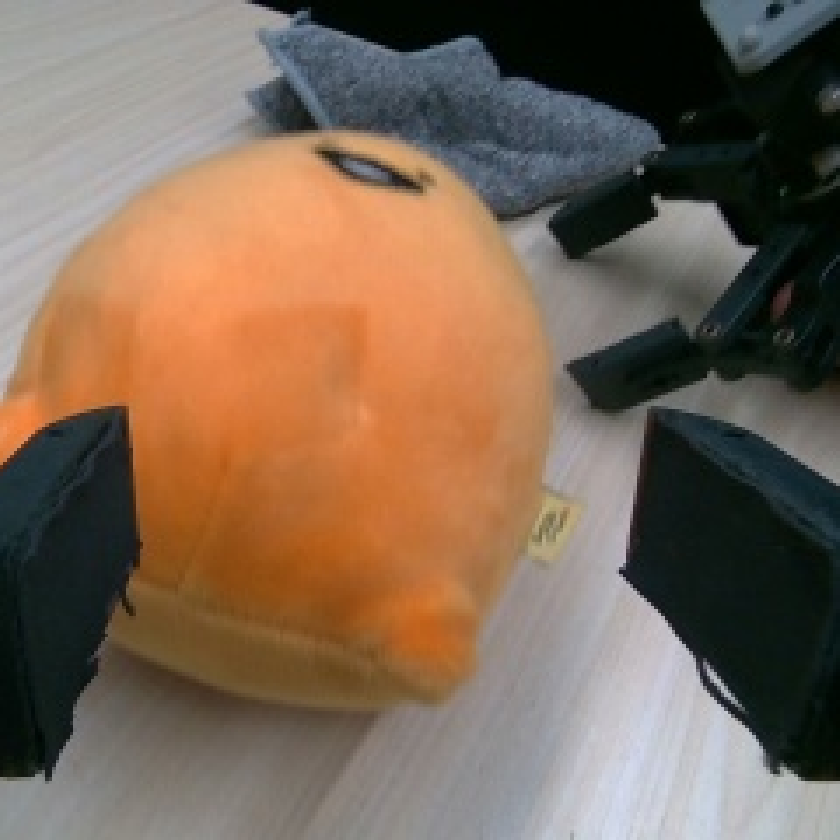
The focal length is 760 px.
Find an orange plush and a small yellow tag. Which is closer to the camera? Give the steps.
Orange plush: pixel (292, 306), depth ~ 14.6 cm
Small yellow tag: pixel (551, 540), depth ~ 23.3 cm
Comparison: 14.6 < 23.3
Answer: orange plush
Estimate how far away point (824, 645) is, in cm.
7.0
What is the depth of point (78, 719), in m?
0.184
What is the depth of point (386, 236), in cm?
15.8
